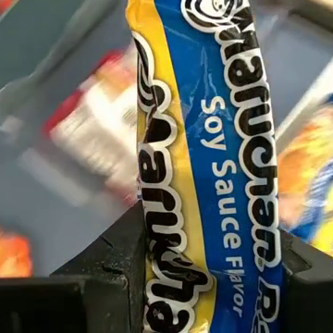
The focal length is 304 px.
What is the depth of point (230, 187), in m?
0.07
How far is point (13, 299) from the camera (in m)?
0.03
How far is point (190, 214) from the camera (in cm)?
7.2
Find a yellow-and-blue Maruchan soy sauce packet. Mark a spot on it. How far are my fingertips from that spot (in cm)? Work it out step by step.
Where the fingertips would meet: pixel (195, 217), depth: about 10.9 cm
Yellow-and-blue Maruchan soy sauce packet: pixel (197, 139), depth: about 7.0 cm
Forward = object depth - fingertip depth = 7.0 - 10.9 = -3.9 cm
Right of the fingertips: about -0.3 cm
Down from the fingertips: about -2.5 cm
Straight-line distance = sqrt(forward^2 + right^2 + down^2) = sqrt((-3.9)^2 + (-0.3)^2 + (-2.5)^2) = 4.6 cm
